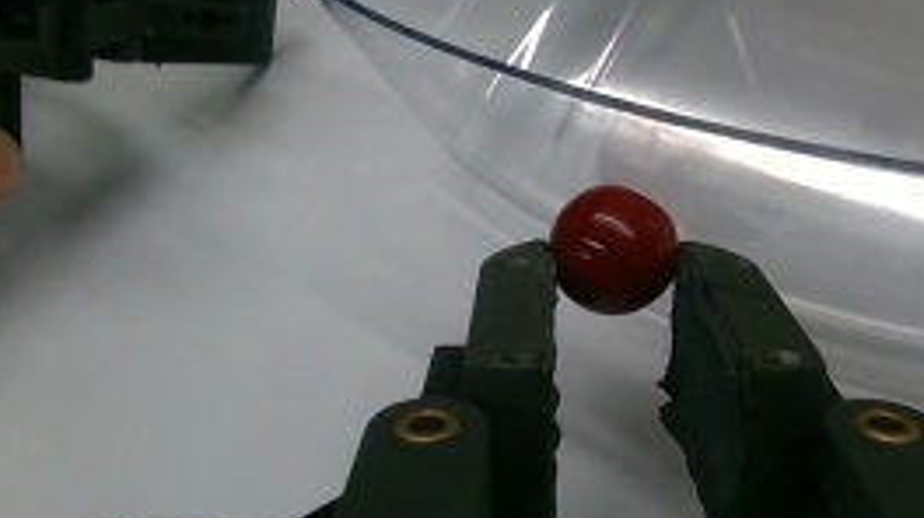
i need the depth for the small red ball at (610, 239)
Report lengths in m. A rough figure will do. 0.09 m
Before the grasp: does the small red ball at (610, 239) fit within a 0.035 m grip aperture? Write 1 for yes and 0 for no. 1
